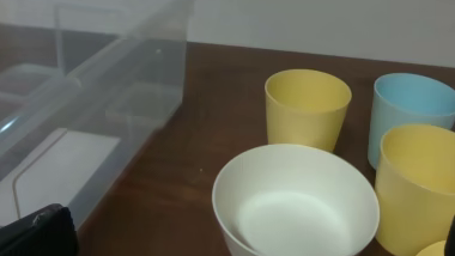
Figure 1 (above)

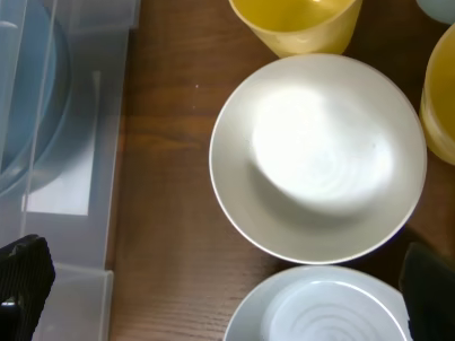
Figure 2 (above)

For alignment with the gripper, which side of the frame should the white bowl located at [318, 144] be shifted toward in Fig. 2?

left

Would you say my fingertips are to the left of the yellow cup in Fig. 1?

yep

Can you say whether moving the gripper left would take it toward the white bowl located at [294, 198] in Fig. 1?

nope

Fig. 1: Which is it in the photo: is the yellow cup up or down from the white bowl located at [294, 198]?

up

